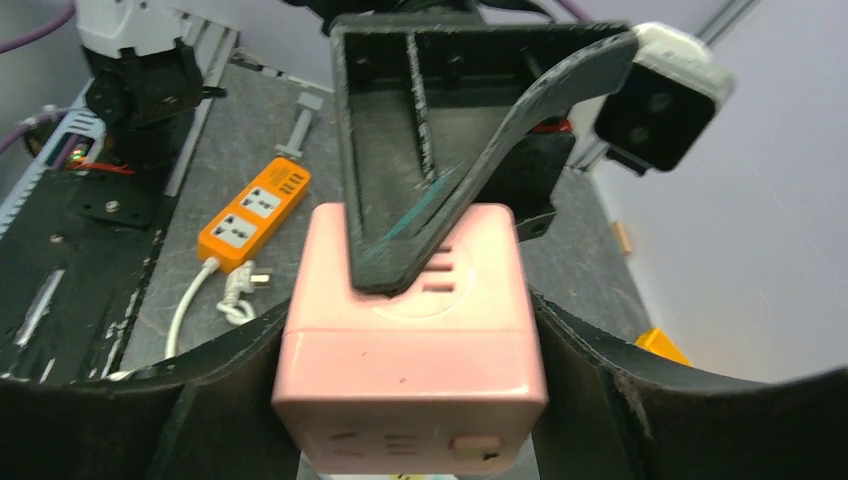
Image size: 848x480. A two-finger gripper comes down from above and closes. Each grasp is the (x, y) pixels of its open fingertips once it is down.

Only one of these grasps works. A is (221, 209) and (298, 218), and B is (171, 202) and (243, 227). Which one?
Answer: A

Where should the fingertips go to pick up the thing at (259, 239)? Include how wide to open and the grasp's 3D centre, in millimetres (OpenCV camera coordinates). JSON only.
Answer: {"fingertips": [[201, 226], [272, 250]], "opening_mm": 77, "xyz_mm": [-199, -3, 467]}

